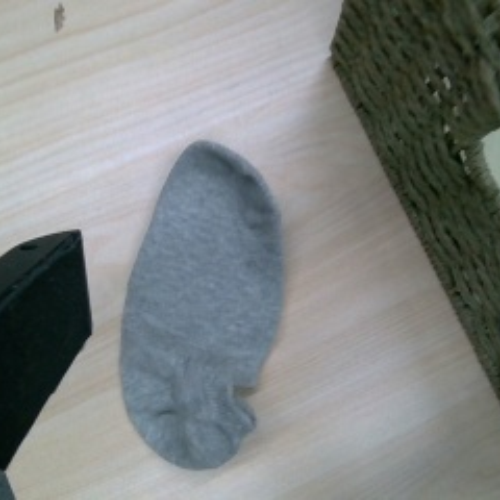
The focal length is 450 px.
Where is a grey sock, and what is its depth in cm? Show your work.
Pixel: (205, 294)
Edges: (167, 456), (239, 156)
Size in pixels = √((239 − 167)² + (456 − 156)²) = 309 px
Real size ≈ 14.8 cm
Depth = focal length × real size ÷ size in pixels = 450 × 14.8 ÷ 309 = 21.6 cm
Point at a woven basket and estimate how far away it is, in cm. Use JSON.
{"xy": [415, 46], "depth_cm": 17.1}
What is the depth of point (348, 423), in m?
0.225
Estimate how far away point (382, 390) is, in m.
0.228
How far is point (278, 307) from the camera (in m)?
0.229
